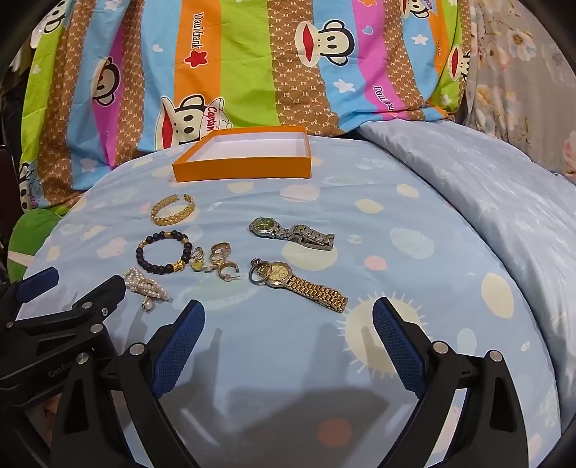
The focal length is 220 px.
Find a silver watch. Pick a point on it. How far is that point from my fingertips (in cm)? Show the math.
Where the fingertips would meet: pixel (291, 303), depth: about 12.9 cm
Silver watch: pixel (292, 232), depth: about 20.4 cm
Forward = object depth - fingertip depth = 20.4 - 12.9 = 7.5 cm
Right of the fingertips: about 0.2 cm
Down from the fingertips: about -4.5 cm
Total distance = sqrt(forward^2 + right^2 + down^2) = sqrt(7.5^2 + 0.2^2 + (-4.5)^2) = 8.7 cm
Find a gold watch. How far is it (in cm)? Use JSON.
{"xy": [299, 284], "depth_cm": 16.4}
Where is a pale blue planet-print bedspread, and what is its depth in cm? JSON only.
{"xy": [447, 300], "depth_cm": 14.7}
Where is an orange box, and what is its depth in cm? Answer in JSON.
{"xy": [241, 167], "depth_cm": 29.9}
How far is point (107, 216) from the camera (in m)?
0.250
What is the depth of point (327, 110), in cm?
49.6
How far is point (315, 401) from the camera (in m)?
0.105
